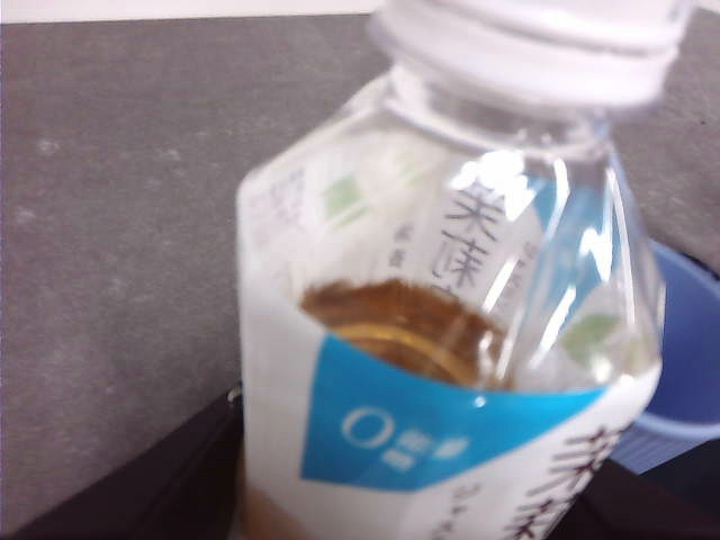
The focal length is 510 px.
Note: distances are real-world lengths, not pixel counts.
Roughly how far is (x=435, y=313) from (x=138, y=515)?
14.8cm

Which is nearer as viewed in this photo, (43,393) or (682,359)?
(682,359)

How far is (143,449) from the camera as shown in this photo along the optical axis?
0.230 meters

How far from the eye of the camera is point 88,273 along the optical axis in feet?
0.953

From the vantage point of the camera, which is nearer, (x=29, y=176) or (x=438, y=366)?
(x=438, y=366)

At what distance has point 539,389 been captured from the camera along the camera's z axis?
0.175 metres

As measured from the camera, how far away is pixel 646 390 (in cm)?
15.6

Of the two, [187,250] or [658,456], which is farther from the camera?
[187,250]

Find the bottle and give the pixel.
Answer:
(451, 339)

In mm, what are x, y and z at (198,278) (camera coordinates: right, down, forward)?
(-100, 5, 301)

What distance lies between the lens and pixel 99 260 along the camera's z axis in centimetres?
29.8

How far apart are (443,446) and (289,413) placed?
0.84 inches

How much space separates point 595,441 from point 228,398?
9.5 centimetres

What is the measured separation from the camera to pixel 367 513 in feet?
0.214

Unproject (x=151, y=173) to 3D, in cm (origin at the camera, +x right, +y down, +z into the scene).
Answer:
(-15.1, -6.8, 35.8)

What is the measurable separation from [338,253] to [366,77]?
0.292 m

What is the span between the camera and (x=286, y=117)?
434 millimetres

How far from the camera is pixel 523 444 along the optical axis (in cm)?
6.6
